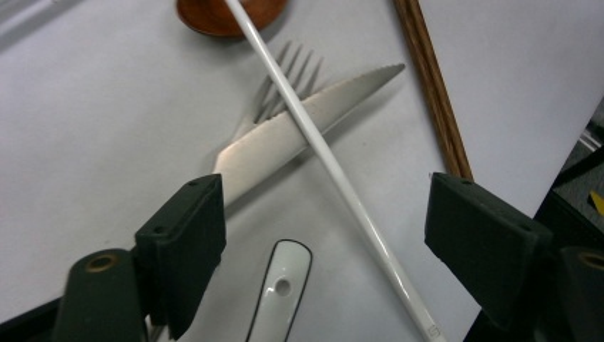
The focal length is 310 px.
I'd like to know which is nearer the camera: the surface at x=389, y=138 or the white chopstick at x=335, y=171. white chopstick at x=335, y=171
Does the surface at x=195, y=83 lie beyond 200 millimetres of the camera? No.
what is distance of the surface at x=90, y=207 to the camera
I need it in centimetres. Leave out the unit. 12.8
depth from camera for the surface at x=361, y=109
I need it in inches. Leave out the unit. 6.3
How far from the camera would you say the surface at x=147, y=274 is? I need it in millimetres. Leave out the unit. 63
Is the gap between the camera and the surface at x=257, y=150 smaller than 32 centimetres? Yes.
